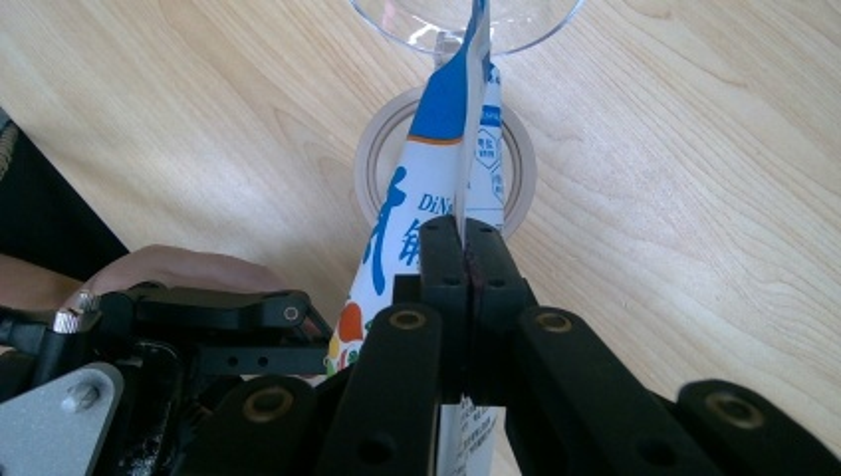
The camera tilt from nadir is 4 deg.
